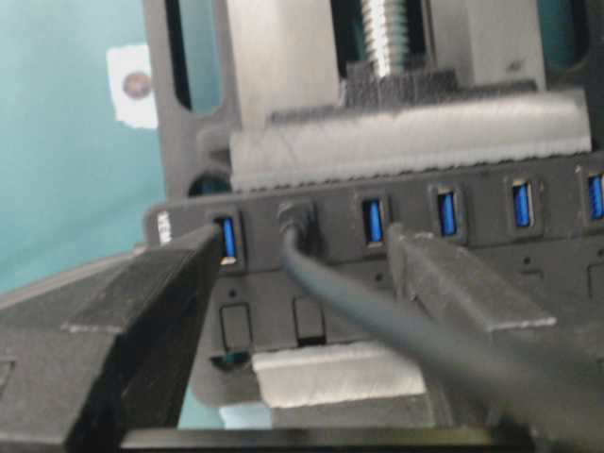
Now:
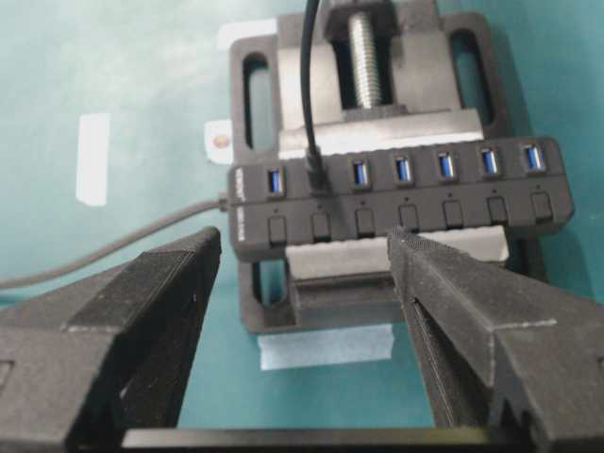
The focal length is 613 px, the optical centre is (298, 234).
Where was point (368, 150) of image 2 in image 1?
[388, 172]
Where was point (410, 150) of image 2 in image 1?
[462, 175]
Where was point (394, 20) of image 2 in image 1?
out of view
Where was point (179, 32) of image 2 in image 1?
out of view
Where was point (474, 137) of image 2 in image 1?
[575, 146]
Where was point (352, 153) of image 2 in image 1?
[360, 178]
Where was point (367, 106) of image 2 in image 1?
[384, 68]
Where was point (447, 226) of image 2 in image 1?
hidden
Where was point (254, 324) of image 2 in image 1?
[213, 397]
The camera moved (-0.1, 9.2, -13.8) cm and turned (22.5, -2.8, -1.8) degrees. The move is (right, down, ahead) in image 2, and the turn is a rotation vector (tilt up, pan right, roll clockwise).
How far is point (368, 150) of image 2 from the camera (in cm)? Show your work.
Same point in image 1: (388, 172)
Lens distortion: small
With the camera's turn undone = (388, 172) rotated by (-22.5, 2.8, 1.8) degrees = (422, 422)
Shift in y = 422 - 150 = 272 px
Pixels from centre = 422 - 234 = 188 px
Depth = (focal length * move down - pixels from centre * move ahead) / shift = (613 * 9.2 - 188 * (-13.8)) / 272 = (5639.6 - (-2594.4)) / 272 = 8234 / 272 = 30.3 cm
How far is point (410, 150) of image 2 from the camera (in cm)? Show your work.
Same point in image 1: (462, 175)
Lens distortion: small
With the camera's turn undone = (462, 175) rotated by (-22.5, 2.8, 1.8) degrees = (501, 429)
Shift in y = 429 - 150 = 279 px
Pixels from centre = 429 - 234 = 195 px
Depth = (focal length * move down - pixels from centre * move ahead) / shift = (613 * 9.2 - 195 * (-13.8)) / 279 = (5639.6 - (-2691)) / 279 = 8330.6 / 279 = 29.9 cm
